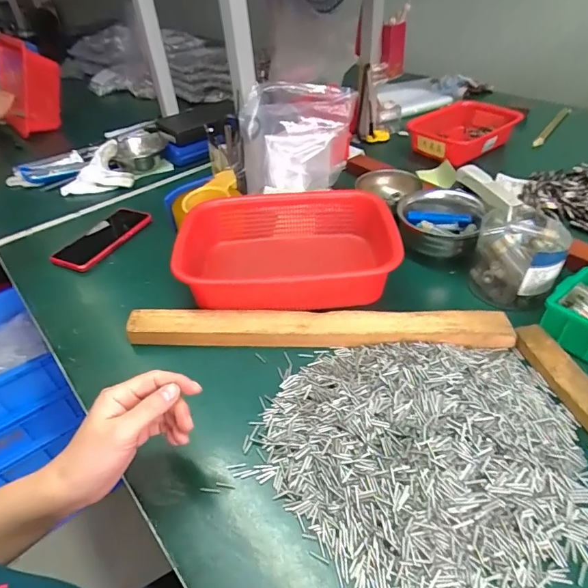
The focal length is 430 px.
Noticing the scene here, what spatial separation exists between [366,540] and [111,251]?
54.9cm

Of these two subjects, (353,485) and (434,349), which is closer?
(353,485)

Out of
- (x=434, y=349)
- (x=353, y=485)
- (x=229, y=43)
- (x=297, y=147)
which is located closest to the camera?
(x=353, y=485)

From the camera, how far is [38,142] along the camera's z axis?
112.0 centimetres

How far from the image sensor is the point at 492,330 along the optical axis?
48.0 cm

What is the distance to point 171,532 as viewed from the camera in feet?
1.17

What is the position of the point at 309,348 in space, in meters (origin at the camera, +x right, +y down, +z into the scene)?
(0.017, 0.065, 0.502)

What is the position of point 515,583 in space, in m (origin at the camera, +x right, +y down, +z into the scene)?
(0.163, 0.214, 0.314)

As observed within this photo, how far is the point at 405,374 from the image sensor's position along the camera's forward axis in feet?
1.42

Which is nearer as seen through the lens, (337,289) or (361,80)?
(337,289)

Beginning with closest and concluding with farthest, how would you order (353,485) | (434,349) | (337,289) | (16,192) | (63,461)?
(63,461)
(353,485)
(434,349)
(337,289)
(16,192)

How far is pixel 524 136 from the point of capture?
3.337 ft

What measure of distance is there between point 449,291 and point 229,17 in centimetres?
60.6

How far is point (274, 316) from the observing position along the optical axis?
517 mm

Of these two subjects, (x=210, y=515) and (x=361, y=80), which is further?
(x=361, y=80)

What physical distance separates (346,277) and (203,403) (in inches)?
8.49

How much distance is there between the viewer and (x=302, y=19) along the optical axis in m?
0.94

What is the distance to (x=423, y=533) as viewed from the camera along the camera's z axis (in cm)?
33.2

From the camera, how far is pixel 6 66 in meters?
1.23

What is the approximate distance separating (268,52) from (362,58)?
0.953 feet

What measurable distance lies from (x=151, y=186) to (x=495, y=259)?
2.115 ft

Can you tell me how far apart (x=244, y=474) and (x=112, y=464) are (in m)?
0.12

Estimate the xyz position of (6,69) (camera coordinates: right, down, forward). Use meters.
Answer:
(-0.843, -0.658, 1.241)
